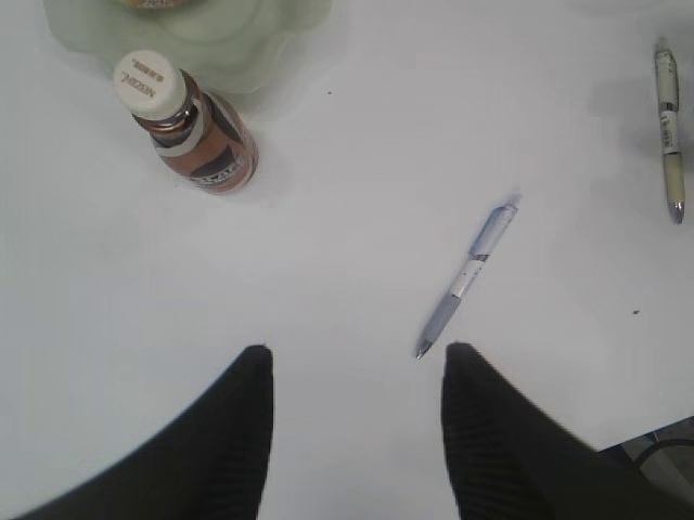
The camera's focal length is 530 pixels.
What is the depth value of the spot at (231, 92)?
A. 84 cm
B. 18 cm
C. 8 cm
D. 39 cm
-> D.
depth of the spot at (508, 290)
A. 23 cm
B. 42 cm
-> B.
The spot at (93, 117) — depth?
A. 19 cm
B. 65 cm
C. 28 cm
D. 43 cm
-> D.
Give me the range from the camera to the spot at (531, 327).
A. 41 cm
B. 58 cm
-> A.
